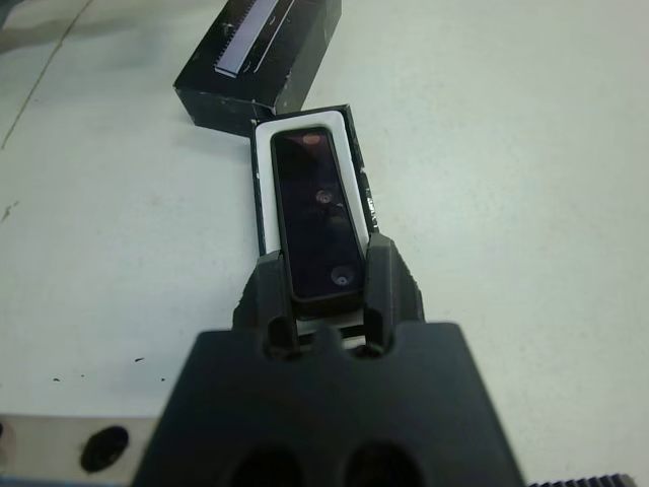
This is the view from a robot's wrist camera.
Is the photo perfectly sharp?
No, it is somewhat soft, and the nearest part of the gripper is blurry.

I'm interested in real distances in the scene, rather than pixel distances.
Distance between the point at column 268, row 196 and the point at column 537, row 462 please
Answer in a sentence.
distance from the point at column 268, row 196 to the point at column 537, row 462 is roughly 14.3 cm

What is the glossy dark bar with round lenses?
It looks like a depth camera or similar sensor module.

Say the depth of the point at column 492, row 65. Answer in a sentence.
Along the camera's viewing axis, the point at column 492, row 65 is 17.1 cm out.

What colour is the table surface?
Off-white

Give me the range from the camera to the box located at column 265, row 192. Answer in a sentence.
Relative to the camera, the box located at column 265, row 192 sits at a depth of 12.4 cm.

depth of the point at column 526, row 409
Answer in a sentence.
The distance between the lens and the point at column 526, row 409 is 11.3 cm.

